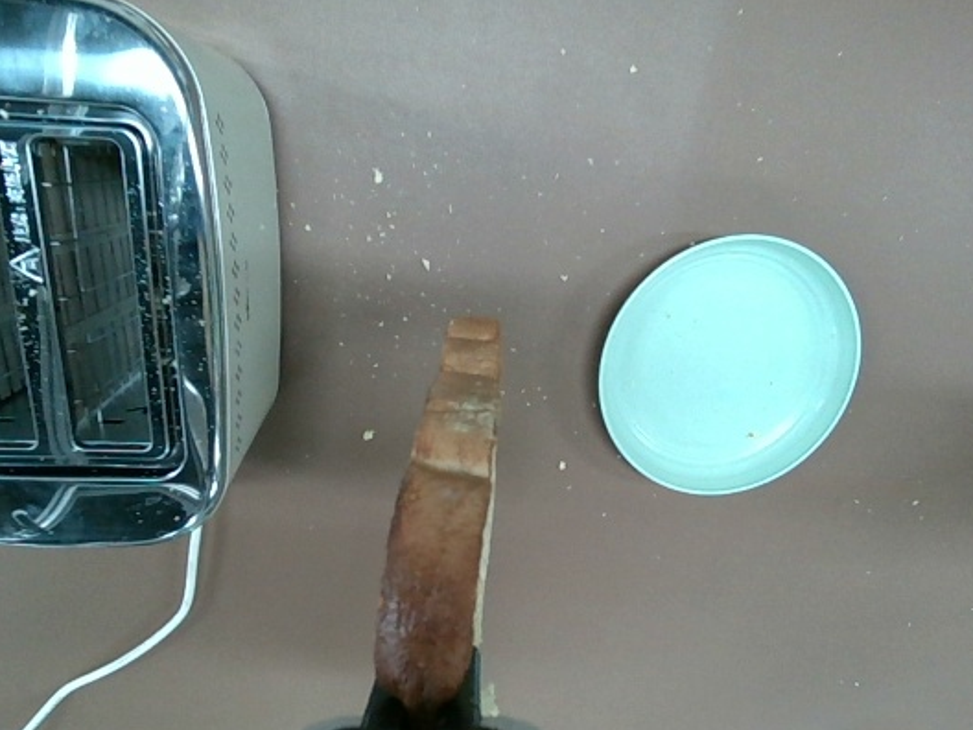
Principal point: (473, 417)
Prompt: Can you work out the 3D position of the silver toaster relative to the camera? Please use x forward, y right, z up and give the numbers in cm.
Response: (32.0, -17.7, 8.7)

